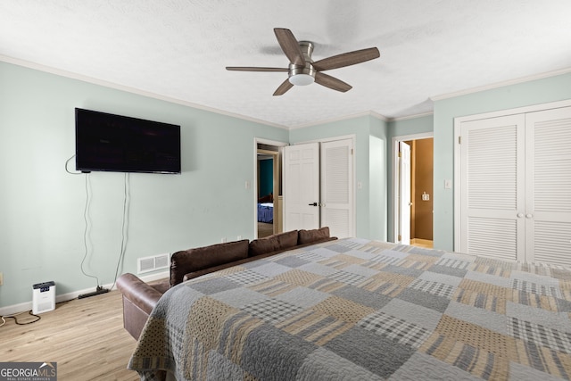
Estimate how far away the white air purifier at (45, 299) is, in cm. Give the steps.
Edges: (43, 282), (43, 313)
Physical size ≈ 29.5 cm
Apparent size = 313 - 282 = 31 px
Focal length ≈ 260 px
Distance = focal length × physical size / apparent size = 260 × 29.5 / 31 = 247.4 cm
